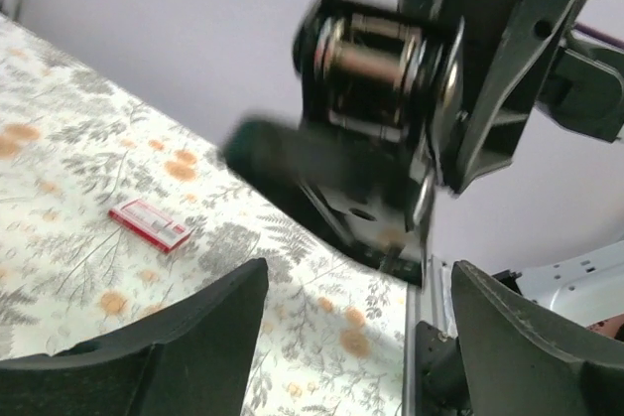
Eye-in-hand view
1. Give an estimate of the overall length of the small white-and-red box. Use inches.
2.8 inches
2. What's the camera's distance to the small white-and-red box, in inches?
16.6 inches
